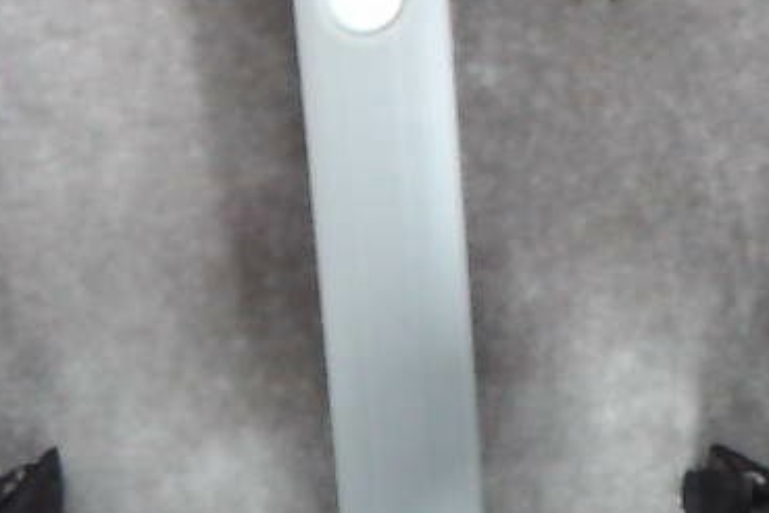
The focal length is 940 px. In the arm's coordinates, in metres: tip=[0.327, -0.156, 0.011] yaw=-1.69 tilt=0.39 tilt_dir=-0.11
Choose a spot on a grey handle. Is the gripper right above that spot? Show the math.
Grey handle: at (390, 311)
Where the gripper would land: (384, 482)
Error right in the image ≈ 0.001 m
Error up in the image ≈ 0.023 m
Image right, in the arm's axes = (cos(yaw), sin(yaw)) = (cos(-1.69), sin(-1.69)) = (-0.119, -0.993)
Image up, in the arm's axes = (-sin(yaw), cos(yaw)) = (0.993, -0.119)
Move = error right · image right + error up · image up = 0.001 · (-0.119, -0.993) + 0.023 · (0.993, -0.119) = (0.023, -0.004) m
Target = tip + move = (0.327, -0.156) + (0.023, -0.004) = (0.350, -0.160) m
Length of the move = √(0.023² + (-0.004)²) = 0.023 m
Lined up (within 0.02 m)? 0.023 ≥ 0.02, so no
